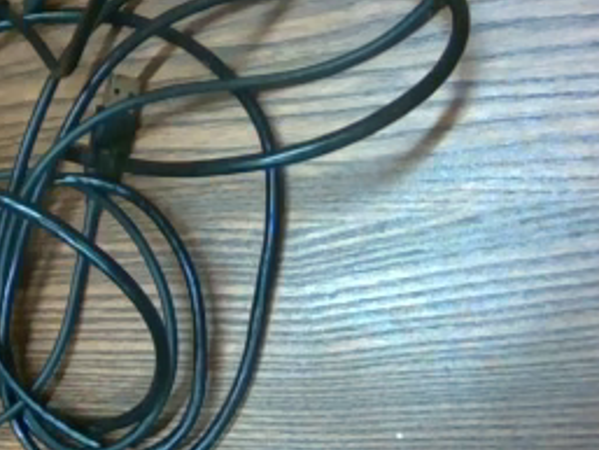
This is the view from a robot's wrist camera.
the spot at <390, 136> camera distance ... 0.260 metres
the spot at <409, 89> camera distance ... 0.260 metres
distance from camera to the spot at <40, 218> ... 0.255 metres
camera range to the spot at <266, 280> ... 0.261 metres
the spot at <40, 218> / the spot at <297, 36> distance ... 0.109 metres
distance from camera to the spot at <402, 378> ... 0.251 metres
